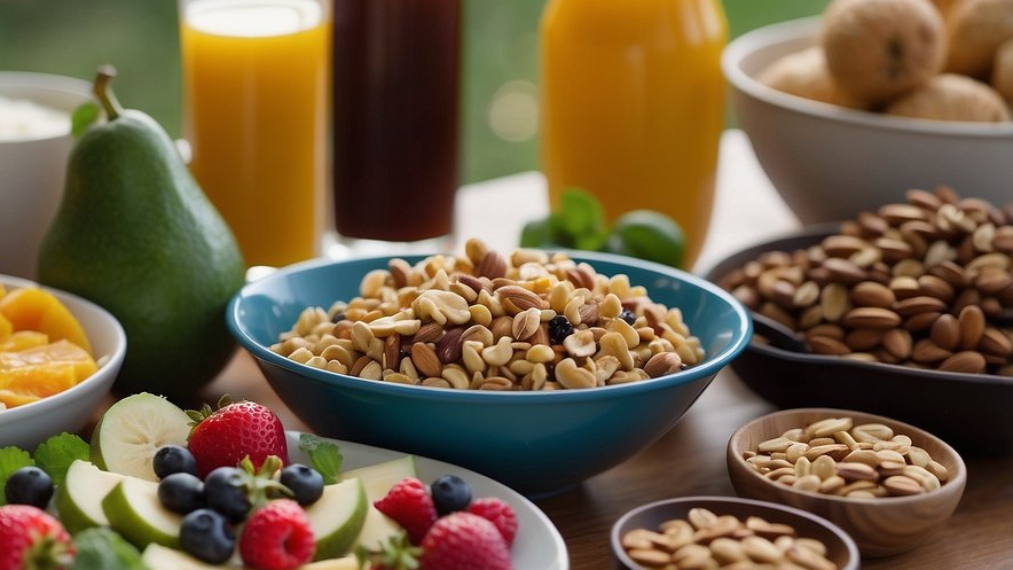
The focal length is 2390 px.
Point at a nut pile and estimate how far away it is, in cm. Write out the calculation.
Location: (496, 325)
Edges: (283, 334), (697, 337)
Apparent size = √((697 − 283)² + (337 − 334)²) = 414 px
Real size ≈ 16.9 cm
Depth = focal length × real size / apparent size = 2390 × 16.9 / 414 = 97.6 cm
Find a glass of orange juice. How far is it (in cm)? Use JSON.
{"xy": [260, 96], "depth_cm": 114.4}
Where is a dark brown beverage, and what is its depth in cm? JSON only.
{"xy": [394, 79], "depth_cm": 117.0}
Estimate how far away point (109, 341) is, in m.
1.030
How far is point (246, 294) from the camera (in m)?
1.046
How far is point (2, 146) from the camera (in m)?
1.136
